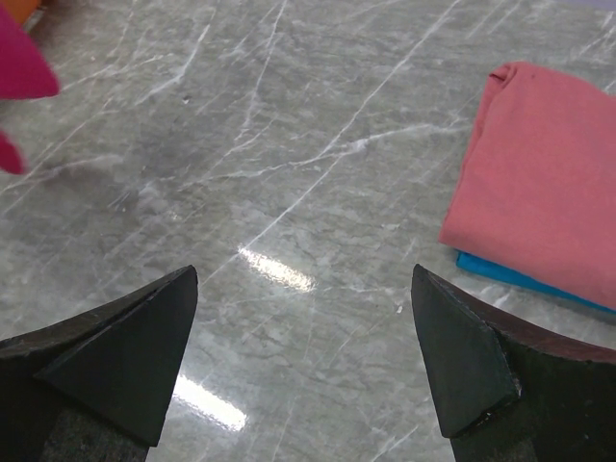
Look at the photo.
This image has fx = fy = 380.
The depth of pixel (76, 121) minus the depth of pixel (93, 318) comes out to 40.4 centimeters.
The depth of pixel (316, 58) minus the depth of pixel (345, 342) comes out to 12.0 centimeters.
The depth of pixel (570, 115) minus the depth of pixel (51, 382) comes out to 28.1 centimeters.
The distance between the camera and pixel (598, 134) comes out to 34.2 centimeters.
distance from pixel (76, 121) to pixel (345, 342) is roughly 44.8 centimeters
